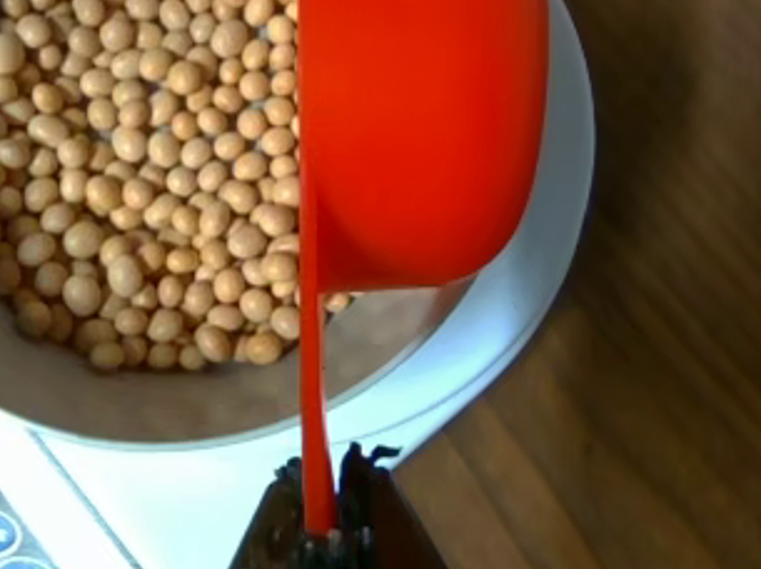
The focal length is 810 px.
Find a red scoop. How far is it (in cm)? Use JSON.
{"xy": [422, 56], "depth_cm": 8.8}
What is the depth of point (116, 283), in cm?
15.9
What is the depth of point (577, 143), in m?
0.18
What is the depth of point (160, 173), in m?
0.17
